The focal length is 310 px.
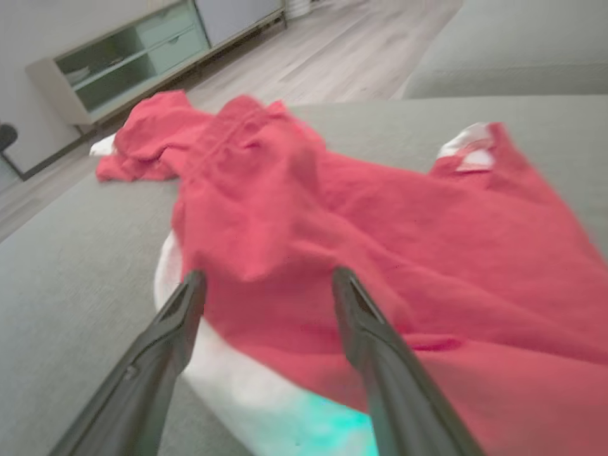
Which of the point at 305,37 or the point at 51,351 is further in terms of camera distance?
the point at 305,37

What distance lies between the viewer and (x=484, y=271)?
137mm

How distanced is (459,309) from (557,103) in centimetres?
25.3

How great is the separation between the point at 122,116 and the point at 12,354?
218.7 cm

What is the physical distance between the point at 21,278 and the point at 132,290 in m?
0.172

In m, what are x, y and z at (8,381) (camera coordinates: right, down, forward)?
(-0.226, 0.117, 0.201)

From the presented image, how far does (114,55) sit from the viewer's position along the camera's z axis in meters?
1.767

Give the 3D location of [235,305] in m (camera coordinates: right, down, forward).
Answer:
(-0.026, 0.030, 0.115)

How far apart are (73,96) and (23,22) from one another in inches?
18.34

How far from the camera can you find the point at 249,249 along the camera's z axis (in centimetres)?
11.6

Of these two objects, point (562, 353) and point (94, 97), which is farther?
point (94, 97)

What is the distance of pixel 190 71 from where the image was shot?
7.981 ft

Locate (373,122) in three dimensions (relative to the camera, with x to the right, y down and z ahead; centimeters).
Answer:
(6.6, -10.2, 32.4)

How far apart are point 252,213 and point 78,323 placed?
198 millimetres

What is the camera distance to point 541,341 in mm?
111

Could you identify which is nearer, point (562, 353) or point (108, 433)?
point (108, 433)

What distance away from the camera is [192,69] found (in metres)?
2.427

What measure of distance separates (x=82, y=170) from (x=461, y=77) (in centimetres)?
179.1

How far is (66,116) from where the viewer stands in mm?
1719

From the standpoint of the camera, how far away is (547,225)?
0.148 meters

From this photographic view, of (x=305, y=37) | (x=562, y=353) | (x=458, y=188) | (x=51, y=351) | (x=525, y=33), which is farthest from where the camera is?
(x=305, y=37)

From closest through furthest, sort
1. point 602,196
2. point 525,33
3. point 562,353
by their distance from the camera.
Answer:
1. point 562,353
2. point 602,196
3. point 525,33

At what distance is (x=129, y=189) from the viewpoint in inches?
13.82
